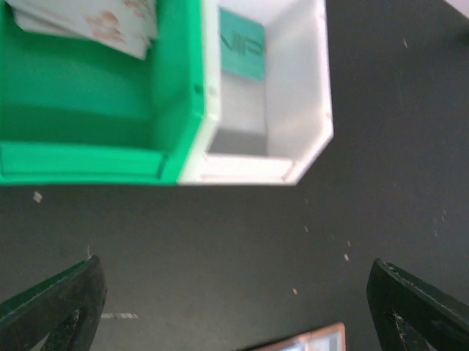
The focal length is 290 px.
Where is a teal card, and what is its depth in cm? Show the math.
Location: (242, 36)
Edge pixels: (242, 18), (243, 76)
Size in pixels = sqrt((243 - 242)^2 + (76 - 18)^2) = 58 px
True size: about 5.8 cm
Depth = focal length * true size / size in pixels = 290 * 5.8 / 58 = 29.0 cm
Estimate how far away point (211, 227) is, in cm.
26.3
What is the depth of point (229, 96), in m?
0.28
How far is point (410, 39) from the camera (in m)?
0.50
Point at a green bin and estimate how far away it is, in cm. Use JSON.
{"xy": [91, 113], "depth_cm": 21.3}
